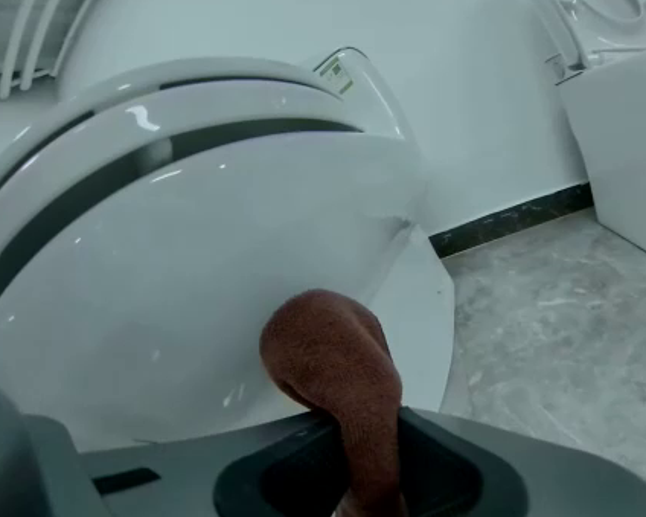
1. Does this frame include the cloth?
yes
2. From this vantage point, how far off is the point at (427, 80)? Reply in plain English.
0.609 metres or so.
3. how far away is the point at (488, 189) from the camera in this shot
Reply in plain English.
0.651 metres, roughly.
